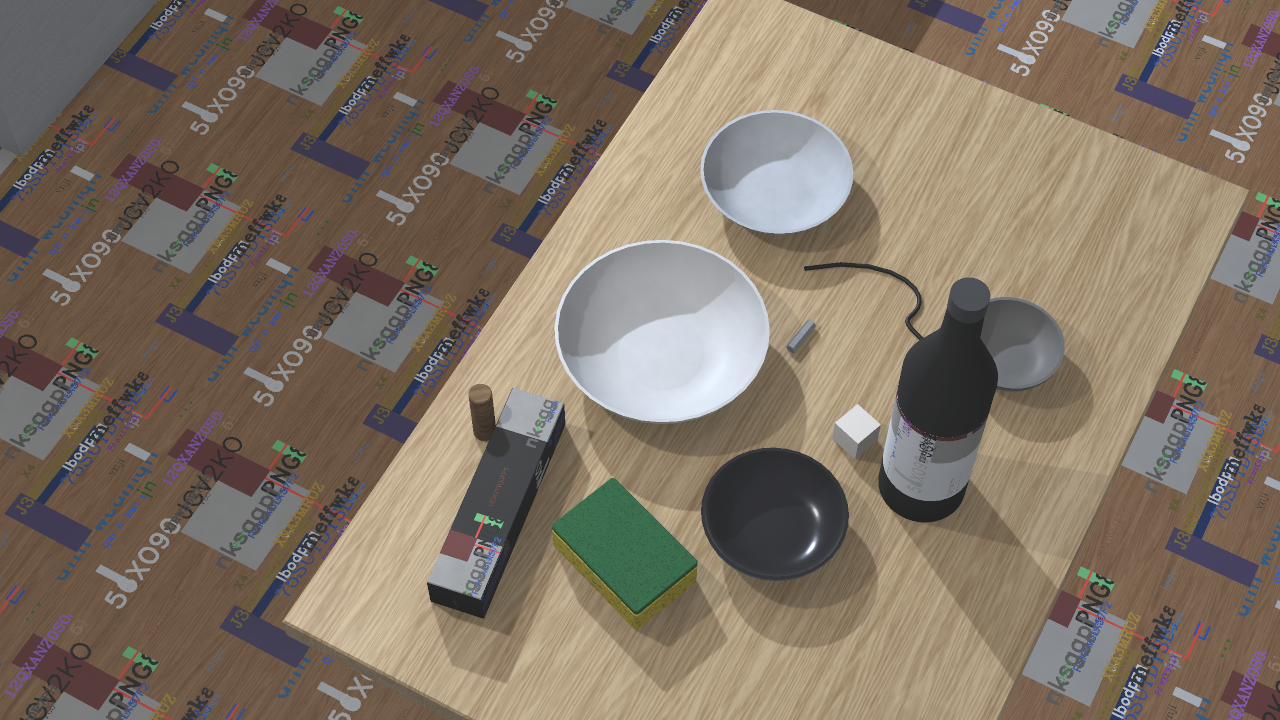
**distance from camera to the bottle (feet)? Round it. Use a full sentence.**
Looking through the camera, the bottle is about 5 ft away.

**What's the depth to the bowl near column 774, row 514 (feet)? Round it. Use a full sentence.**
Along the camera's viewing axis, the bowl near column 774, row 514 is 6 ft out.

